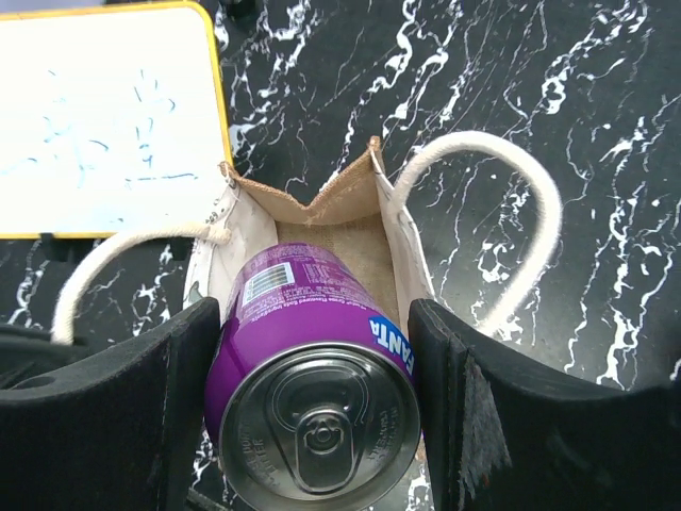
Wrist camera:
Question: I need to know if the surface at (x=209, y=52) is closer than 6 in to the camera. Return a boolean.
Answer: False

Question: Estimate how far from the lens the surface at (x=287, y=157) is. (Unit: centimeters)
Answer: 46.3

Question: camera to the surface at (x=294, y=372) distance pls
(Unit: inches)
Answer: 4.2

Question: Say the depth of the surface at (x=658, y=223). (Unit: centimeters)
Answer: 40.1

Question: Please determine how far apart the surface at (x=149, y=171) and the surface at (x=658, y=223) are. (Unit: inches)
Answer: 19.7

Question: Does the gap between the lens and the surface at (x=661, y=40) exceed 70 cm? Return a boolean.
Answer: False

